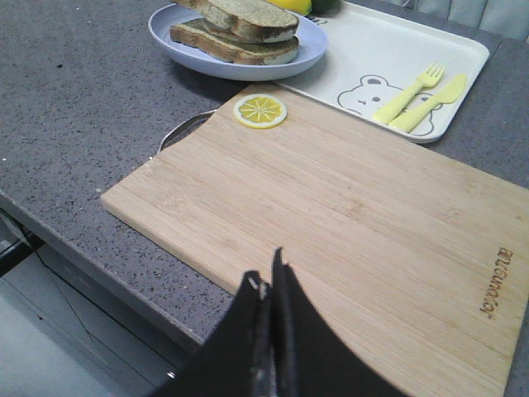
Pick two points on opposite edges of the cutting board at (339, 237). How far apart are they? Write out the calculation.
True size ≈ 32.7 cm
Edges: (152, 158), (522, 315)
Size in pixels = √((522 - 152)² + (315 - 158)²) = 402 px
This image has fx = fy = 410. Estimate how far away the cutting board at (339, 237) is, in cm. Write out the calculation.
Depth = focal length · true size / size in pixels = 410 · 32.7 / 402 = 33.4 cm
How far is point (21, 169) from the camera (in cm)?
39.4
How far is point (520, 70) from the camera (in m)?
0.566
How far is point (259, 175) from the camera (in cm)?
37.8
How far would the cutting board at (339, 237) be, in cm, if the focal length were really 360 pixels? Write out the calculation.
Depth = focal length · true size / size in pixels = 360 · 32.7 / 402 = 29.3 cm
